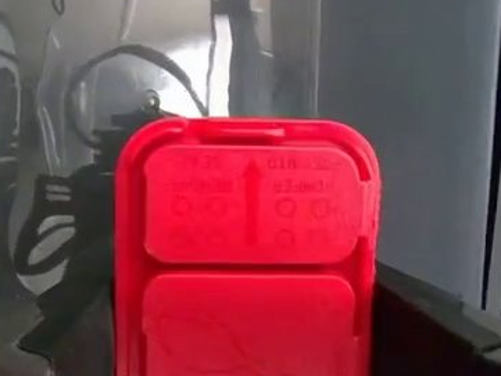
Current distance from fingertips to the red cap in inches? about 1.4 in
